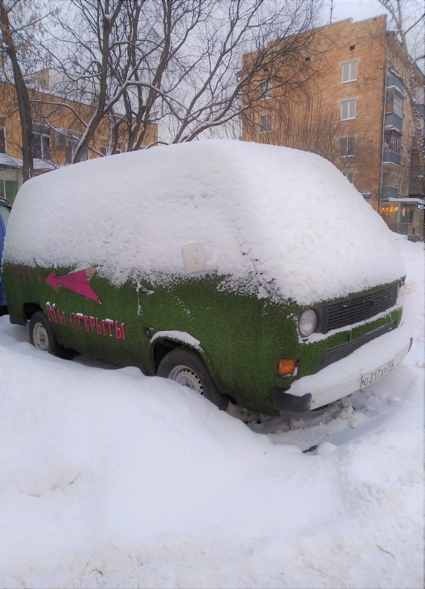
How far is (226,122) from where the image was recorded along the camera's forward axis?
12.9m

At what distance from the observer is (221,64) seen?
42.9ft

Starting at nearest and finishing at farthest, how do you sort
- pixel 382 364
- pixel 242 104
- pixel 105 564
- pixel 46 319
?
pixel 105 564 < pixel 382 364 < pixel 46 319 < pixel 242 104

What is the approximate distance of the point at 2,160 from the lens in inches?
828

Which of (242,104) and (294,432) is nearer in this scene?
(294,432)

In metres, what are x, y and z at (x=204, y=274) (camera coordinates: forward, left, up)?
(3.05, 0.06, 0.15)

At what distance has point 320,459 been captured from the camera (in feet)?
8.77

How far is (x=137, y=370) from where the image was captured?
11.6 ft

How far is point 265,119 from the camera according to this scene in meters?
13.6

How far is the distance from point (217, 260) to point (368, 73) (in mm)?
33907

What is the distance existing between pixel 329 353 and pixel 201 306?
978 mm

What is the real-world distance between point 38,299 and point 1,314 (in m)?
2.11

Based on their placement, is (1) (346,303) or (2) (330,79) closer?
(1) (346,303)

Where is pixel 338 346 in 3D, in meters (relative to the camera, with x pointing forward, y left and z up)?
(2.99, -0.91, -0.38)

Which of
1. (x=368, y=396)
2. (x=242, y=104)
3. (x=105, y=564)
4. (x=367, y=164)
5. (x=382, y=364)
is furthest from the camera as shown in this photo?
(x=367, y=164)

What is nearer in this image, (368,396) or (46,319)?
(368,396)

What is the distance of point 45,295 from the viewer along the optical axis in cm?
462

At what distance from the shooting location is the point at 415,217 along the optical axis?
38.7 m

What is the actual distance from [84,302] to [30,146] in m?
8.97

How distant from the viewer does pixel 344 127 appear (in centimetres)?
2203

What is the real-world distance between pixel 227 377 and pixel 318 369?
2.09 ft

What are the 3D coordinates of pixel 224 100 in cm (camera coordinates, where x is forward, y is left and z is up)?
(1280, -37, 601)

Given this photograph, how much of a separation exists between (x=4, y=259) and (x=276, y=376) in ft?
13.9
